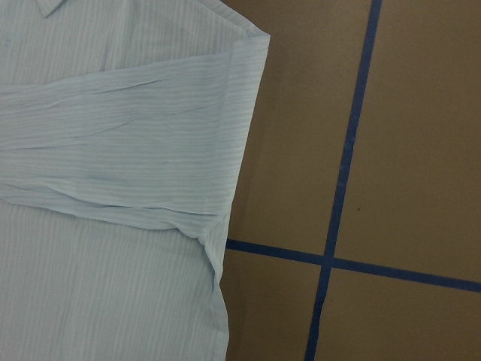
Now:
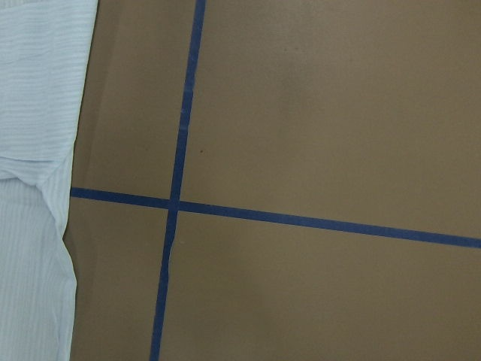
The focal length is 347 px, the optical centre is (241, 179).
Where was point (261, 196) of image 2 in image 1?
[417, 257]
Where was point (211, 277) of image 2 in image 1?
[362, 336]
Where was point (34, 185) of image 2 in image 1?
[196, 238]
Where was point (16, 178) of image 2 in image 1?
[175, 229]
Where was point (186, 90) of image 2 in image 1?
[346, 148]
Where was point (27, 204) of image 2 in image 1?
[182, 254]
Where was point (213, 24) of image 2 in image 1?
[377, 84]
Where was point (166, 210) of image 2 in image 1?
[319, 267]
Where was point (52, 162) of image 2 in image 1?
[215, 215]
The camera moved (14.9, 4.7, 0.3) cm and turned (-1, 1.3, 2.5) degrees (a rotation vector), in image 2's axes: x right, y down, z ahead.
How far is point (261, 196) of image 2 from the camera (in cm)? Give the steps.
Match in image 1: (417, 257)
Lens distortion: small
With the camera's turn undone = (417, 257) rotated by (1, -1.3, -2.5) degrees = (410, 242)
Shift in x = 410 - 261 = 149 px
Pixels from centre = 410 - 241 = 169 px
Depth = (focal length × move right - pixels from centre × move ahead) / shift = (347 × 14.9 - 169 × 0.3) / 149 = (5170.3 - 50.7) / 149 = 5119.6 / 149 = 34.4 cm
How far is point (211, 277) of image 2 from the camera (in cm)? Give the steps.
Match in image 1: (362, 336)
Lens distortion: small
With the camera's turn undone = (362, 336) rotated by (1, -1.3, -2.5) degrees = (359, 322)
Shift in x = 359 - 211 = 148 px
Pixels from centre = 359 - 241 = 118 px
Depth = (focal length × move right - pixels from centre × move ahead) / shift = (347 × 14.9 - 118 × 0.3) / 148 = (5170.3 - 35.4) / 148 = 5134.9 / 148 = 34.7 cm
